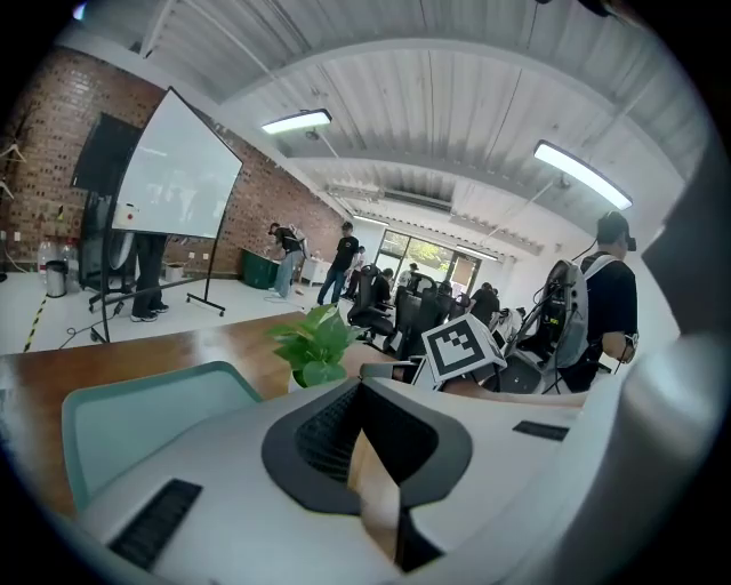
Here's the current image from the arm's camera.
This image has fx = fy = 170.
Checking: how far is the surface at (316, 248) from the surface at (466, 344)? I need it in meters.
Answer: 5.37 meters
camera to the surface at (466, 344) distance pls
I need it in meters.
Answer: 0.17 meters
Which is nearer in depth, the surface at (300, 223) or the surface at (371, 267)?
Answer: The surface at (371, 267)
depth of the surface at (206, 317)
I need it in meters.
Answer: 1.53 meters
